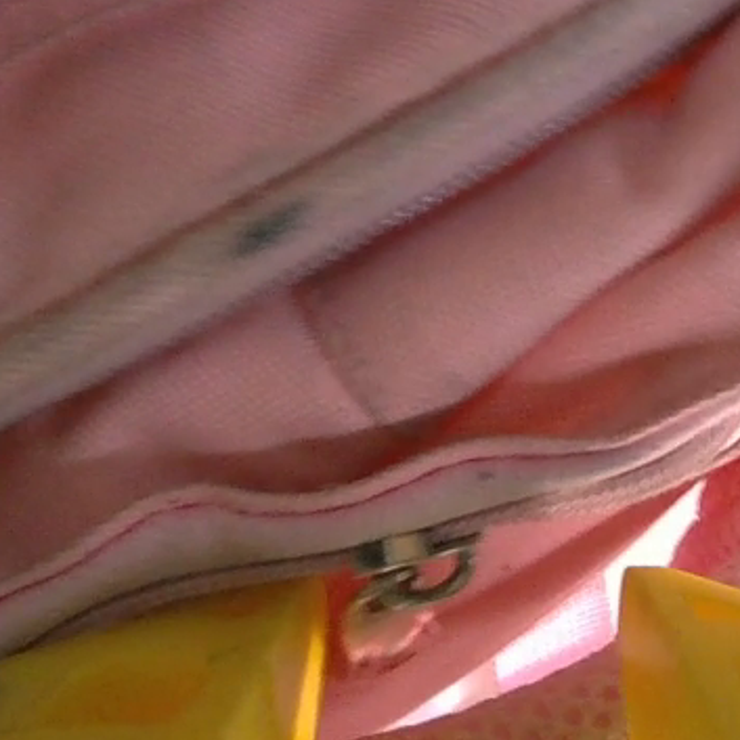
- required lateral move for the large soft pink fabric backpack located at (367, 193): left
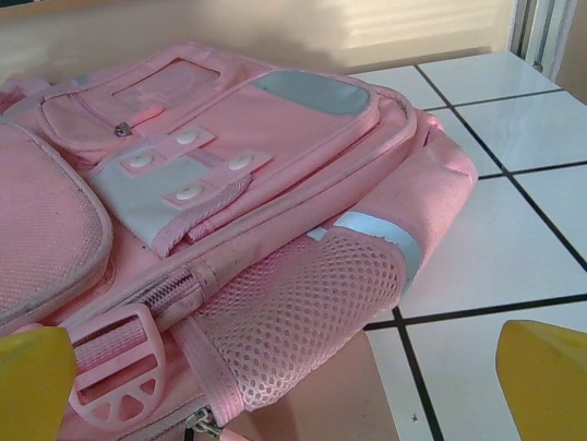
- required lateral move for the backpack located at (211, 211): left
